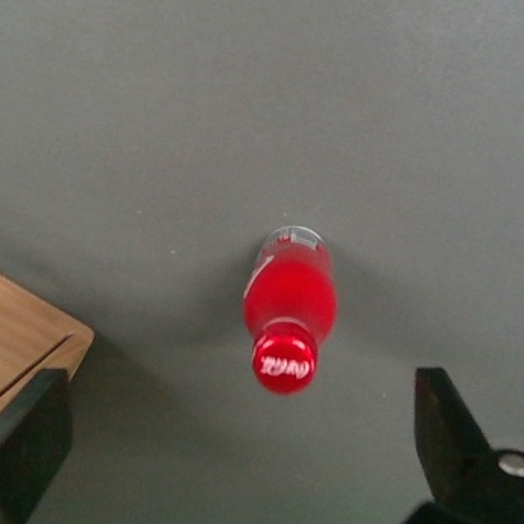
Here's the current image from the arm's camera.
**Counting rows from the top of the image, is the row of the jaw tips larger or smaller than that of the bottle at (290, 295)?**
Larger

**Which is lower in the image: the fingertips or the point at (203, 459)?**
The point at (203, 459)

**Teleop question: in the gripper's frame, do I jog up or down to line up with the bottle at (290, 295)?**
Down

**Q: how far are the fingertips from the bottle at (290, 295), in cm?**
Approximately 13.3 cm

